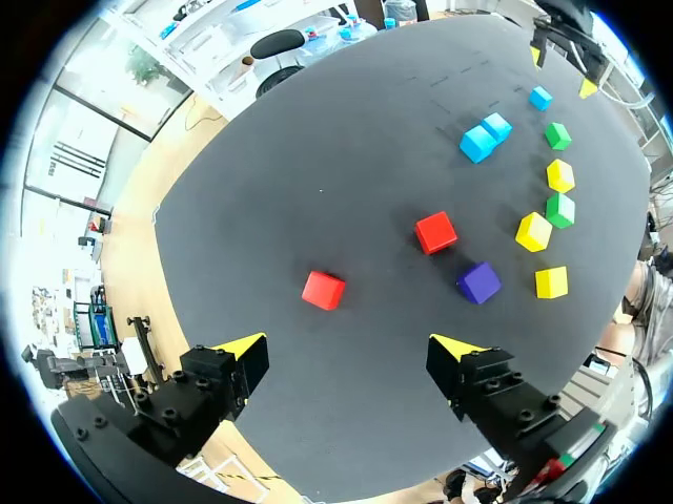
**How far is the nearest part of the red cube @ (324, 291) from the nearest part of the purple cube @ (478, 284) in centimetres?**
Approximately 11.0 cm.

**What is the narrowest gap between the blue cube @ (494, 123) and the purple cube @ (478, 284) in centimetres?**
Approximately 15.1 cm.

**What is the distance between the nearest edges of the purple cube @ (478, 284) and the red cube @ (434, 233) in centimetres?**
Approximately 2.9 cm.

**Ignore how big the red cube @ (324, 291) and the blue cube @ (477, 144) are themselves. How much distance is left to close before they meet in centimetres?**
Approximately 20.3 cm.

